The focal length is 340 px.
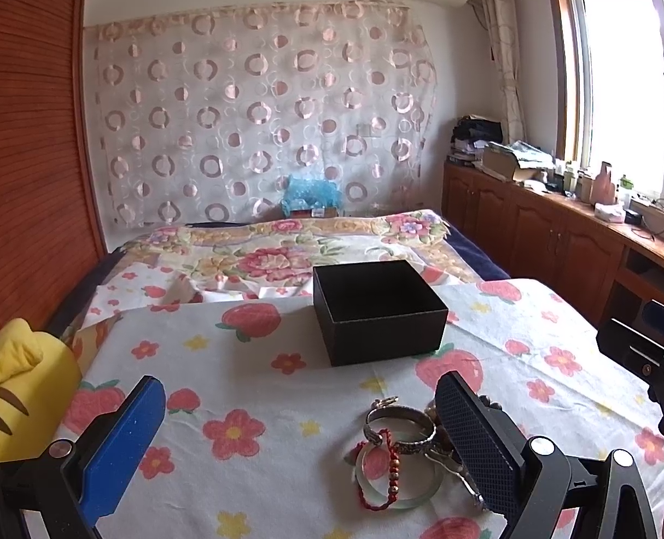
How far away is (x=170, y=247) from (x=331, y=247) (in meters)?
0.659

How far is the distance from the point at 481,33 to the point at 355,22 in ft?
3.288

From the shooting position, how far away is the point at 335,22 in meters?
1.747

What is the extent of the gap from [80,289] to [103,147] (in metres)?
1.426

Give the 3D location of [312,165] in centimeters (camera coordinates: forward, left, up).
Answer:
(216.9, 12.5, 69.0)

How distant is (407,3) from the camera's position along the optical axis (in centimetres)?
175.5

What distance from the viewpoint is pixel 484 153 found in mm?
1867

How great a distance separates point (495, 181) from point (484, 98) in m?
0.865

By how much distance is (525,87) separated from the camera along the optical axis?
176.0cm

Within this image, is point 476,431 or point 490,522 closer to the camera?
point 476,431

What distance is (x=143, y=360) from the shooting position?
0.335 m

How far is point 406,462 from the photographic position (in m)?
0.238

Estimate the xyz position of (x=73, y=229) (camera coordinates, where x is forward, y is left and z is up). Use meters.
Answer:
(0.940, 0.917, 0.154)

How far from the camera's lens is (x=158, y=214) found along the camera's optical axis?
204.0 centimetres

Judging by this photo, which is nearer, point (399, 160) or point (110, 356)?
point (110, 356)

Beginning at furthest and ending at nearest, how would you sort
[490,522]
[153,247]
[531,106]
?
[531,106], [153,247], [490,522]

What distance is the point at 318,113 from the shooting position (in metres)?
2.013

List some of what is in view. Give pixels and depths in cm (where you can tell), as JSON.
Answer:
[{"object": "pale green bangle", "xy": [413, 502]}, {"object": "open black box", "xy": [378, 310]}, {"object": "silver bangle", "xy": [401, 422]}, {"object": "strawberry-print cloth", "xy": [247, 485], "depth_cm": 21.4}, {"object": "flowered quilt", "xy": [291, 255], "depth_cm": 128.9}, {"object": "yellow plush toy", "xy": [6, 397]}]
